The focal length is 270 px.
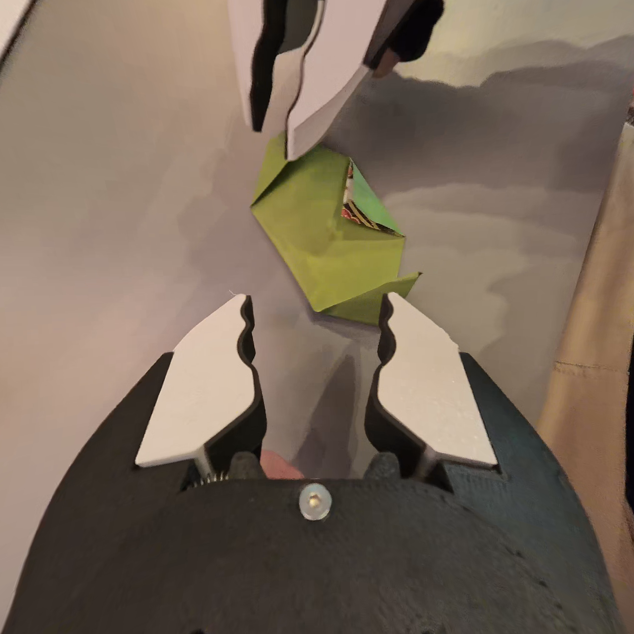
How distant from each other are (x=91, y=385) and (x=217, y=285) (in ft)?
0.317

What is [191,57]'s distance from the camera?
0.182 meters

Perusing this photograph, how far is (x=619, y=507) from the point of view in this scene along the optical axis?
0.168 meters

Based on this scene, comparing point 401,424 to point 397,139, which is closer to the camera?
point 401,424

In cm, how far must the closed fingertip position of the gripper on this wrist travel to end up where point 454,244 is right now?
10.6

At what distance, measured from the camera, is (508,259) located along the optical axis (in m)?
0.179

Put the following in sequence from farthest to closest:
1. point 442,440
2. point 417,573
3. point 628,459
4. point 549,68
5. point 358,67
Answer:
point 549,68 → point 628,459 → point 358,67 → point 442,440 → point 417,573

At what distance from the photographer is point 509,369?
0.173m

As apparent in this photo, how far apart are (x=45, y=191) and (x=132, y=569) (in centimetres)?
22.9

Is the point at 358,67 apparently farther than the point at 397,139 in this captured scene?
No

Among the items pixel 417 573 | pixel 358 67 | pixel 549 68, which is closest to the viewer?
pixel 417 573

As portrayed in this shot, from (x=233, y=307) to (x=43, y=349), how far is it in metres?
0.143

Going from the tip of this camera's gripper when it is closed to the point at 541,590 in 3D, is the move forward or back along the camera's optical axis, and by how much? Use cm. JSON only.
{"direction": "back", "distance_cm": 10.3}

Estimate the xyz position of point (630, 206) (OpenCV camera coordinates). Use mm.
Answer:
(237, -84, 201)

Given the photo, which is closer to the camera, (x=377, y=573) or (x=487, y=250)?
(x=377, y=573)

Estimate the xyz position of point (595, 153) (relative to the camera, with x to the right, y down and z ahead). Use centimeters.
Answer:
(19.7, -11.5, 18.8)

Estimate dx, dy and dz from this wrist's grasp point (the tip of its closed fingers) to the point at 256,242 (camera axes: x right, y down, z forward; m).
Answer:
(-0.040, -0.038, 0.031)

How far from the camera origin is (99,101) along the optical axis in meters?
0.177

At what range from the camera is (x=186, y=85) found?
0.180m

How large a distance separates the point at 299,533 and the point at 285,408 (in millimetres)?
124

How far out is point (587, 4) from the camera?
0.198 m

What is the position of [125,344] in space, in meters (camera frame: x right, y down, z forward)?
(-0.119, 0.017, 0.165)

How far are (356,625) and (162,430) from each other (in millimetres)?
54

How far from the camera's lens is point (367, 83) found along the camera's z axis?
186mm

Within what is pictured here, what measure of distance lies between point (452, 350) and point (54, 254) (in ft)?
0.756

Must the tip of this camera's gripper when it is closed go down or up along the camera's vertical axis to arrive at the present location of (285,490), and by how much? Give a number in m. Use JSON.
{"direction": "down", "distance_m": 0.044}

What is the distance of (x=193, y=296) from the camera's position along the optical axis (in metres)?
0.169
